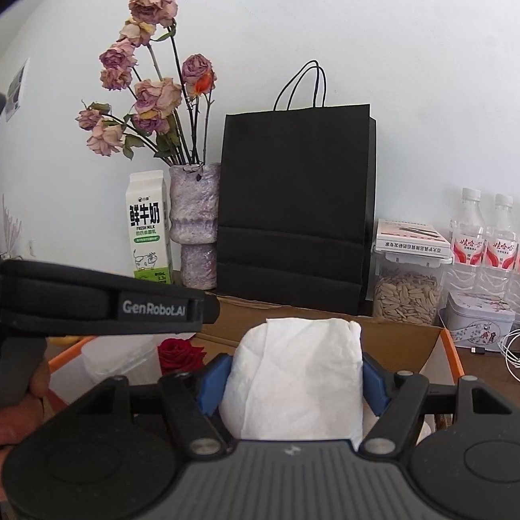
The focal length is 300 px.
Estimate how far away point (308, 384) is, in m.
0.115
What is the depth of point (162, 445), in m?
0.053
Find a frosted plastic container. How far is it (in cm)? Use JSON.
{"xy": [107, 356], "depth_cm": 19.9}
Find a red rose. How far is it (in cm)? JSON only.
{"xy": [178, 356], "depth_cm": 29.6}
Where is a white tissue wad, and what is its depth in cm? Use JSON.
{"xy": [294, 383], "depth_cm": 11.5}
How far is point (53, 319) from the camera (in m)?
0.064
